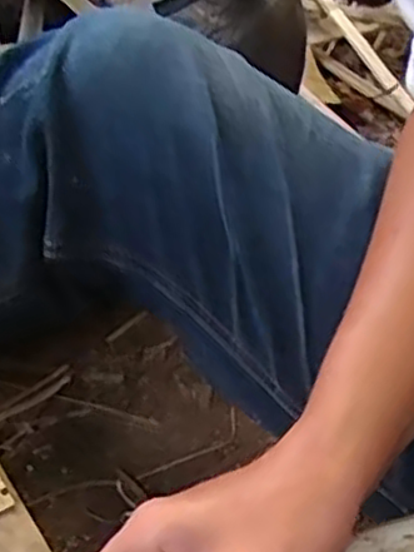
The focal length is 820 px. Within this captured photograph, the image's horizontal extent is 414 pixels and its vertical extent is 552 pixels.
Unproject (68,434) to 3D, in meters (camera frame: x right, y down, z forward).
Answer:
(-0.105, 0.120, 0.607)

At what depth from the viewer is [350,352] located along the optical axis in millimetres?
351

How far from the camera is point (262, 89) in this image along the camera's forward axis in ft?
1.572

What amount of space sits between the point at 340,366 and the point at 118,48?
0.747ft

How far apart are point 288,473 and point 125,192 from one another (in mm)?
204

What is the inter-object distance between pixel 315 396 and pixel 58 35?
274 millimetres

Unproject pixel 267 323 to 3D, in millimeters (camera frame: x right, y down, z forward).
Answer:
(32, 26, 438)

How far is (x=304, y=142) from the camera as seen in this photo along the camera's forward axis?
0.468 metres

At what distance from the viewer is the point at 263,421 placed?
476mm

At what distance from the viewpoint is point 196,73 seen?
471mm

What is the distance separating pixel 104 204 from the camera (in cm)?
46.7

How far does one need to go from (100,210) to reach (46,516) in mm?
225

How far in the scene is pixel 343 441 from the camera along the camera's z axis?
32.9 cm

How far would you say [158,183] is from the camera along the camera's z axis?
0.463 meters

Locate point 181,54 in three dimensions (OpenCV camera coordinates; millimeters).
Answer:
(-14, -118, 476)

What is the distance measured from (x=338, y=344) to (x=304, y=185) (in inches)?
4.76

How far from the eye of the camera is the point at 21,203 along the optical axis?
48.0 cm
